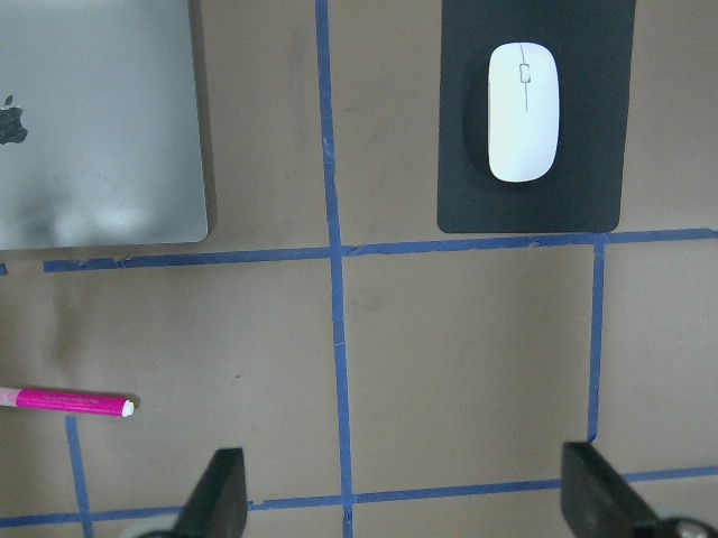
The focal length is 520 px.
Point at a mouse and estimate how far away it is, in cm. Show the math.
Location: (524, 103)
Edge pixels: (523, 43), (523, 182)
Size in the image = 182 - 43 = 139 px
True size ≈ 11.3 cm
Depth = focal length * true size / size in the image = 520 * 11.3 / 139 = 42.3 cm
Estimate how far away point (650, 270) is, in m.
0.475
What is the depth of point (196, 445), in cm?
48.1
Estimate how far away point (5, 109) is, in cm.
41.6
